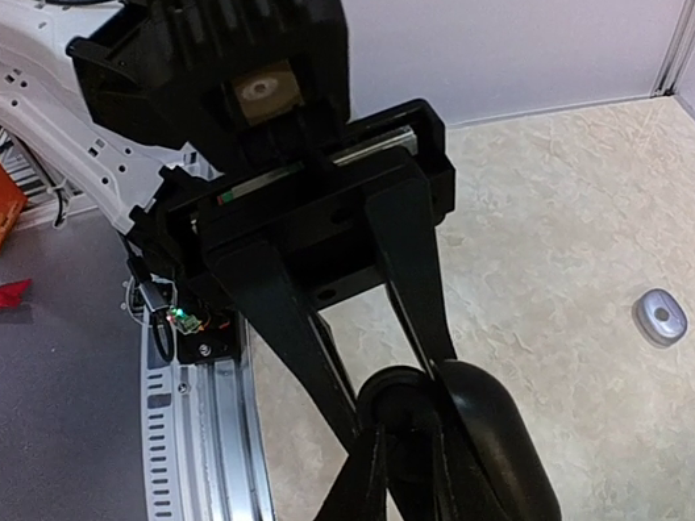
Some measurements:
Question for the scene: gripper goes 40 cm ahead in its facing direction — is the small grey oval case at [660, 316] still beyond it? no
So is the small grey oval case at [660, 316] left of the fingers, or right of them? right
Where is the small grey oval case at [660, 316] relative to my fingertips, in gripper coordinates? 26.2 cm to the right, 17.6 cm down, 25.5 cm forward
